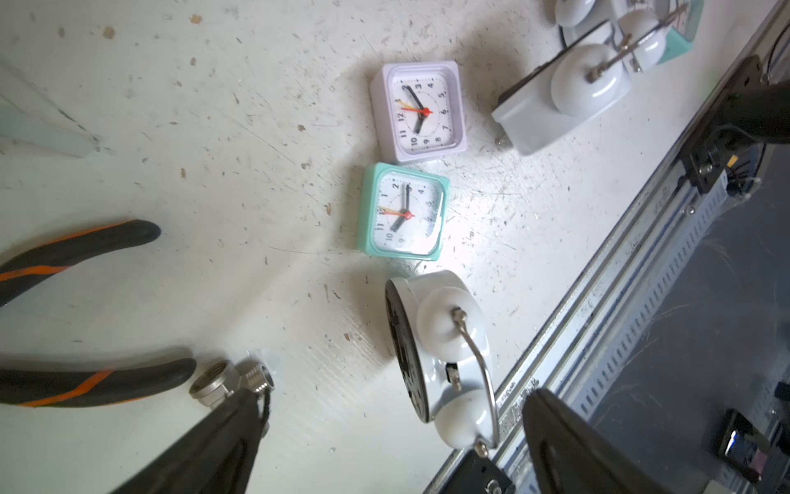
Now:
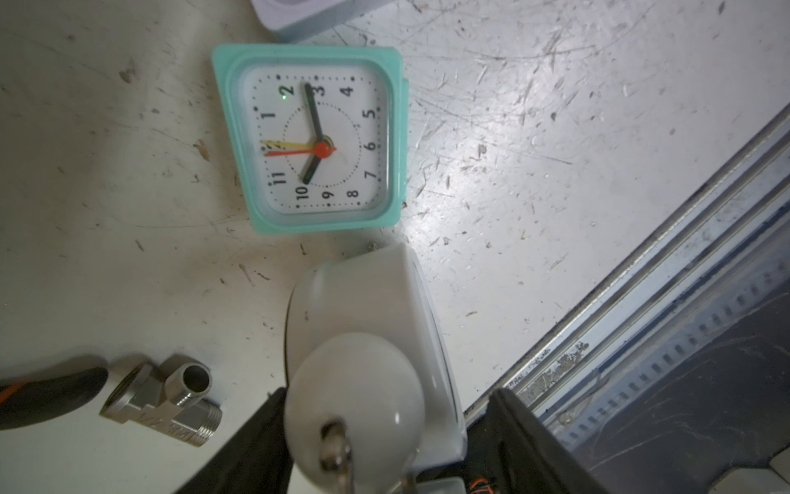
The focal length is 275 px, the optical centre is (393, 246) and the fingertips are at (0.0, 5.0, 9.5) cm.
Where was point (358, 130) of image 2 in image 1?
[422, 210]
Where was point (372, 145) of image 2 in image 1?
[428, 218]
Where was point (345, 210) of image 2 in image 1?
[410, 250]
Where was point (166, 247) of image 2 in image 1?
[282, 265]
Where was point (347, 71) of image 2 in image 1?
[423, 183]
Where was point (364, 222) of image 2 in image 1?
[419, 258]
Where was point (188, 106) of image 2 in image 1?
[329, 185]
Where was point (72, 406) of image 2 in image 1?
[172, 384]
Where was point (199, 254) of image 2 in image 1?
[301, 273]
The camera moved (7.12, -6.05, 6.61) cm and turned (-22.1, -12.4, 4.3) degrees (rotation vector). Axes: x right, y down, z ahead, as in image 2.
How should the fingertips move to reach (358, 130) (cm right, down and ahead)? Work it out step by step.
In image 1: (422, 210)
Lens distortion: small
Corrected for the turn = (422, 210) rotated by (22.1, 12.4, -4.3) degrees = (486, 79)
Disparity in x = 486 - 358 = 128 px
Pixels from centre = 486 - 393 = 93 px
Depth = (focal length · move right - pixels from centre · move ahead) / disparity = (275 · 7.12 - 93 · 6.61) / 128 = (1958 - 614.73) / 128 = 1343.27 / 128 = 10.5 cm
Right of the camera ≈ -1.3 cm
Down from the camera ≈ -4.1 cm
Offset = (right, down, depth) - fingertips = (-1.3, -4.1, 10.5) - (0.0, 5.0, 9.5) = (-1.3, -9.1, 1.0) cm
Would closing now pinch that exact spot? no
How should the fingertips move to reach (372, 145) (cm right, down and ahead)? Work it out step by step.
In image 1: (428, 218)
Lens distortion: small
Corrected for the turn = (428, 218) rotated by (22.1, 12.4, -4.3) degrees = (494, 89)
Disparity in x = 494 - 372 = 122 px
Pixels from centre = 494 - 393 = 101 px
Depth = (focal length · move right - pixels from centre · move ahead) / disparity = (275 · 7.12 - 101 · 6.61) / 122 = (1958 - 667.61) / 122 = 1290.39 / 122 = 10.6 cm
Right of the camera ≈ -0.8 cm
Down from the camera ≈ -3.6 cm
Offset = (right, down, depth) - fingertips = (-0.8, -3.6, 10.6) - (0.0, 5.0, 9.5) = (-0.8, -8.6, 1.1) cm
Would closing now pinch that exact spot? no
